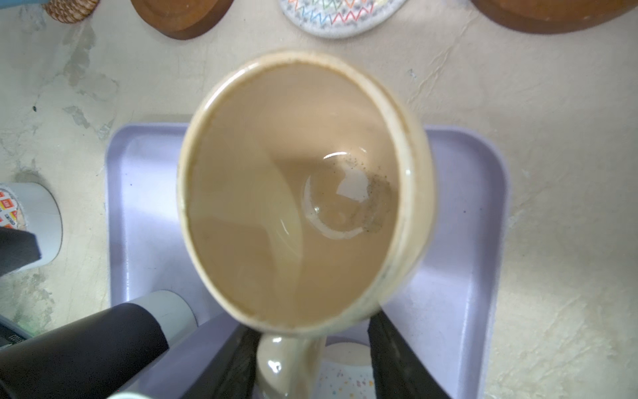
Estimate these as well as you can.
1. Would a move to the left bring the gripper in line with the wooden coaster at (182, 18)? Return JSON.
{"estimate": true}
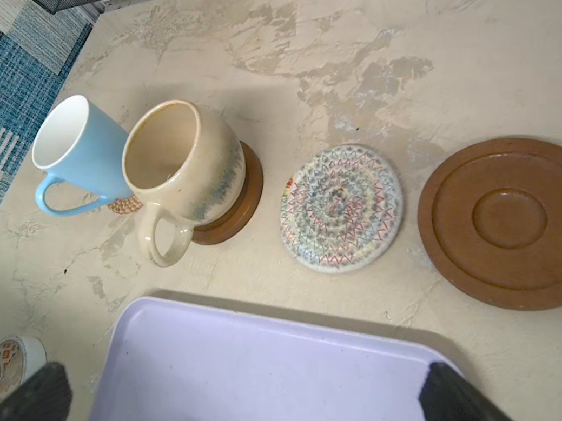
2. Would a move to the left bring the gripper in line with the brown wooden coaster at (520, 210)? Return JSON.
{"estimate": false}
